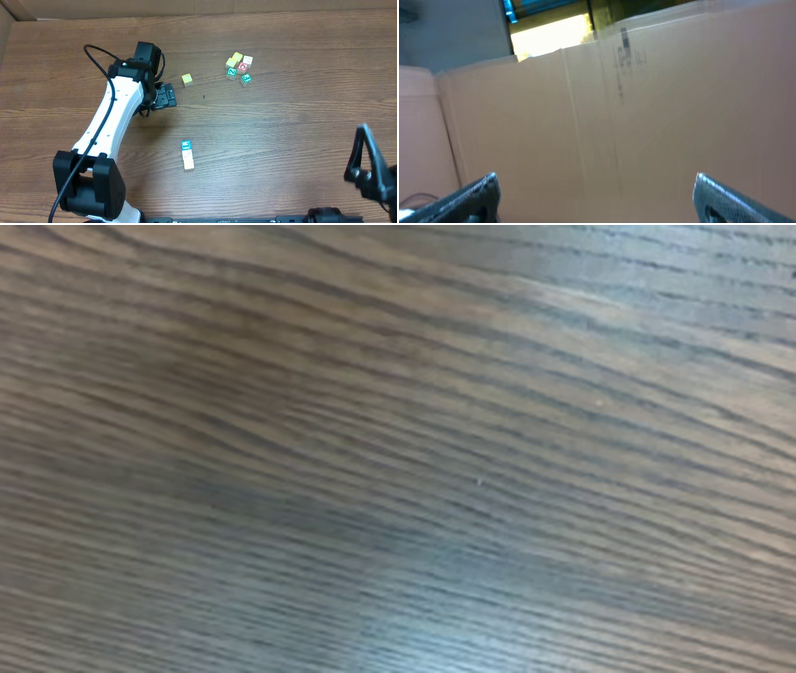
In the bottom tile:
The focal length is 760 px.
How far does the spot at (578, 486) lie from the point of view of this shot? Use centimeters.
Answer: 20.6 centimetres.
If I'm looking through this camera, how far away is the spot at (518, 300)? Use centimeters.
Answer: 19.4 centimetres.
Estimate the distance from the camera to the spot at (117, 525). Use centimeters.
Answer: 21.9 centimetres.
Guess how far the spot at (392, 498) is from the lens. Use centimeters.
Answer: 21.1 centimetres.
